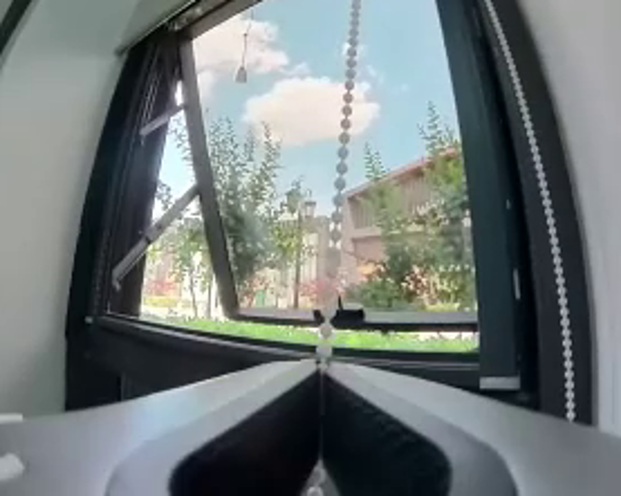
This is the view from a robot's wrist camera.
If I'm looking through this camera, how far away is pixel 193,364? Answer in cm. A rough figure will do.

42

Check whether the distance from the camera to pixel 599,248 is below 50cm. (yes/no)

Yes.

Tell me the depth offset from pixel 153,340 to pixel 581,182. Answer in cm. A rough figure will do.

-26

